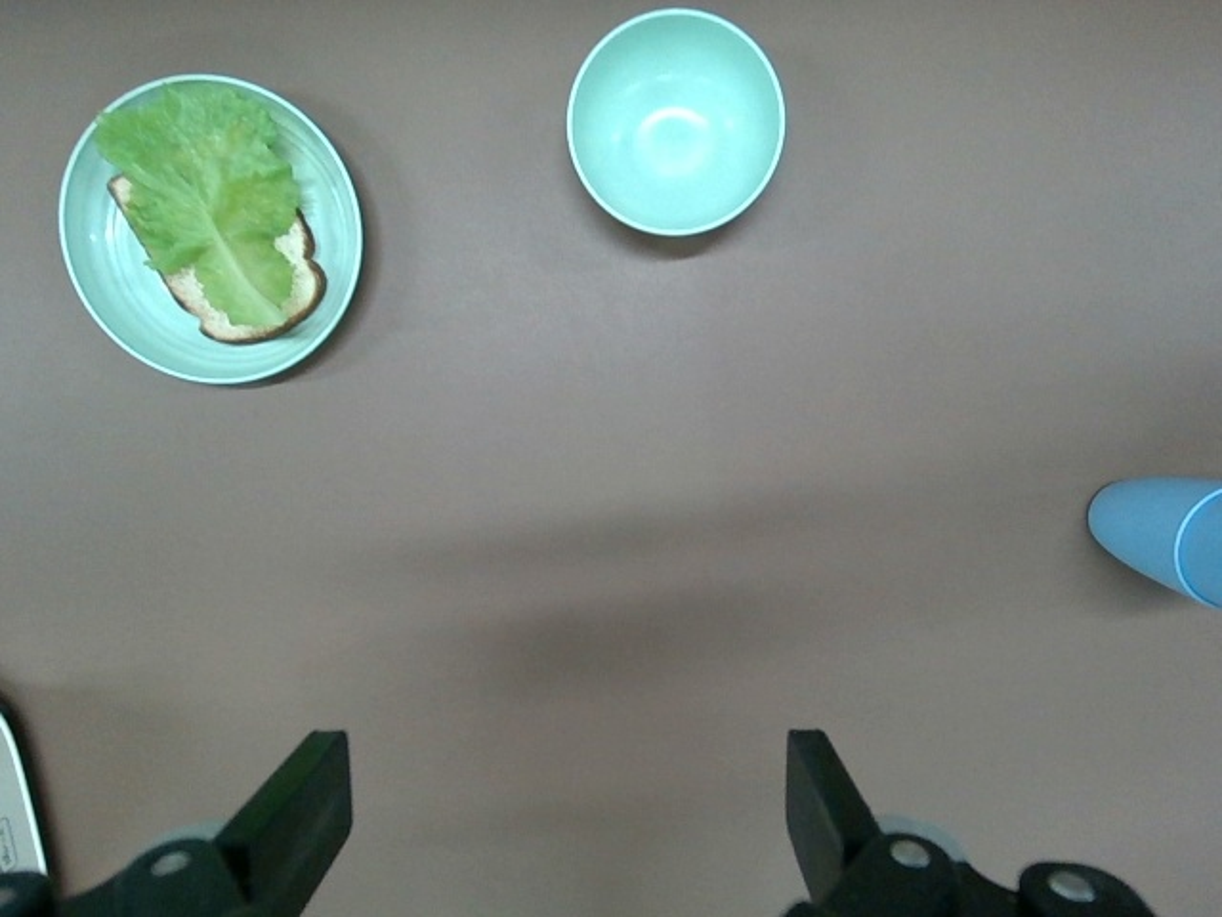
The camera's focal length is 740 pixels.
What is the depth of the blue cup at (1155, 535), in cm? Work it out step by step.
Real size ≈ 7.0 cm
Edges: (1155, 478), (1155, 579)
Apparent size = 579 - 478 = 101 px
Distance = focal length * real size / apparent size = 740 * 7.0 / 101 = 51.3 cm
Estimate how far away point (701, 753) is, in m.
0.56
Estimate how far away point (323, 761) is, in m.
0.14
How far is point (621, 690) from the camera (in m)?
0.56
